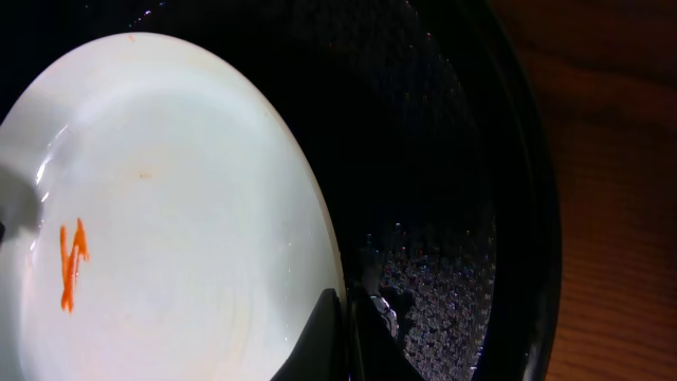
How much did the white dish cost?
The photo can't tell me that.
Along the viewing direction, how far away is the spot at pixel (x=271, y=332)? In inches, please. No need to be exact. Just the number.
5
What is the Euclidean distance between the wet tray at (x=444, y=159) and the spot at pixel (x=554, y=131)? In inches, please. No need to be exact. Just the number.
2
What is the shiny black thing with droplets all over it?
It looks like a wet black tray or shallow pan with a raised rim.
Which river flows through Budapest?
The Danube.
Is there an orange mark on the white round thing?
Yes, there is.
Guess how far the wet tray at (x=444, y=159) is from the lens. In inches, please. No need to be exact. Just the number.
6
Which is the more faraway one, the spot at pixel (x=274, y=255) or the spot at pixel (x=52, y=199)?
spot at pixel (x=52, y=199)
